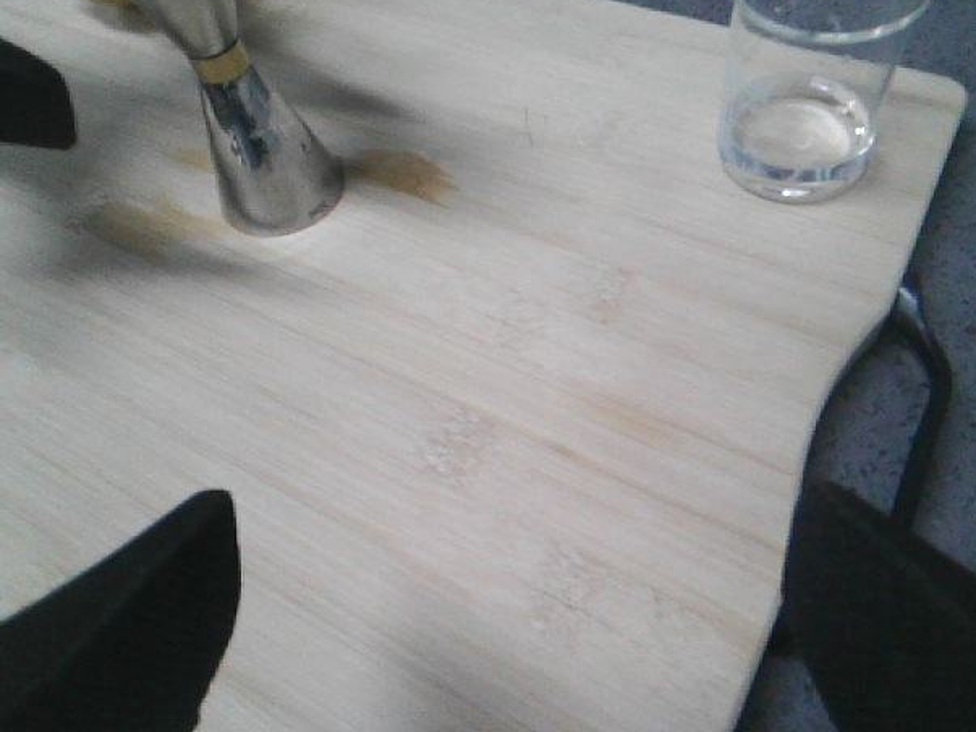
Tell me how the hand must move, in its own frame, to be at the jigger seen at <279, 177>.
I can touch the jigger seen at <279, 177> with my fingertips by moving 71 mm to the left, 29 mm up and 139 mm forward.

